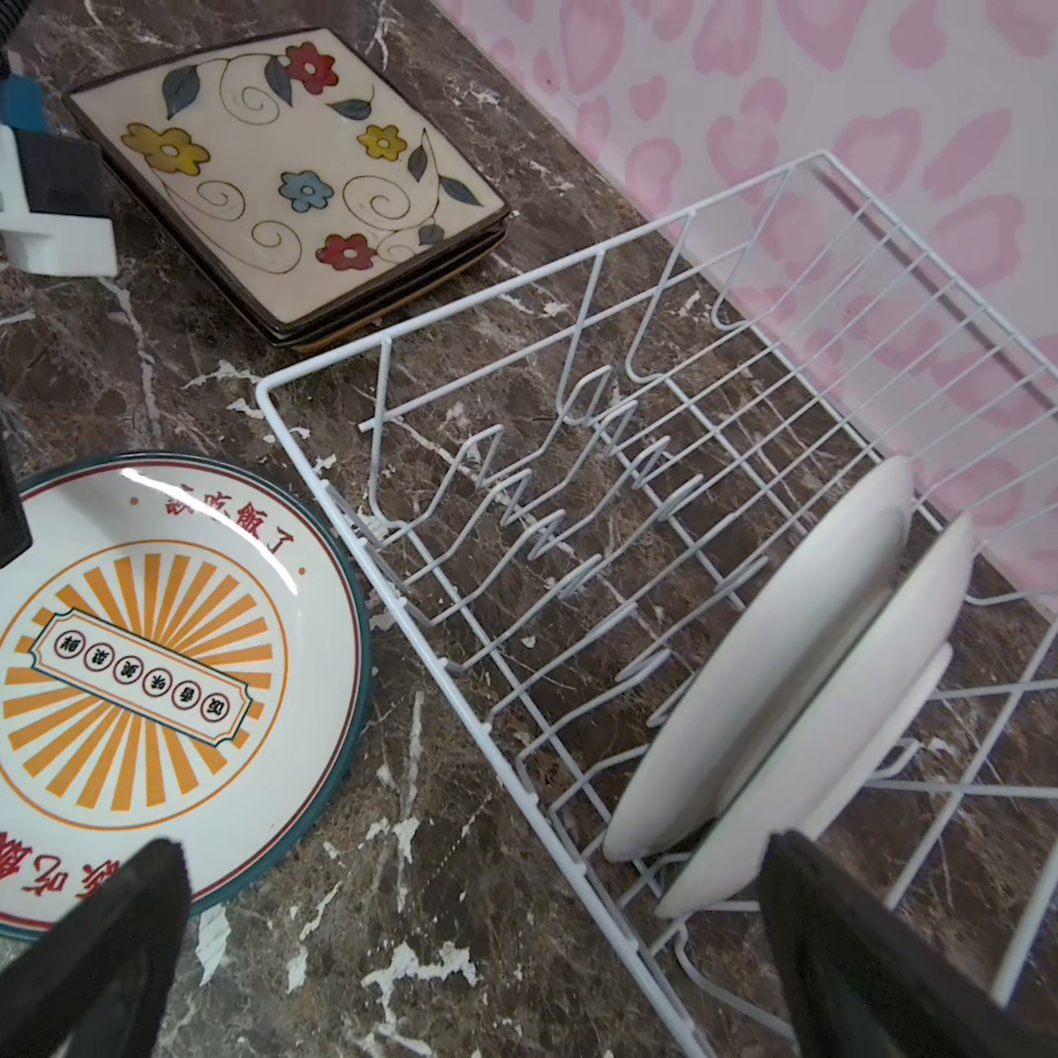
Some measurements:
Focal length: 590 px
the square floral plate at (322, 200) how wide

About 22.2 cm.

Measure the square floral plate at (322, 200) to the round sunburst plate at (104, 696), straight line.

About 31.2 cm.

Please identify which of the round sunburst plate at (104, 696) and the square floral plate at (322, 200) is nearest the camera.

The round sunburst plate.

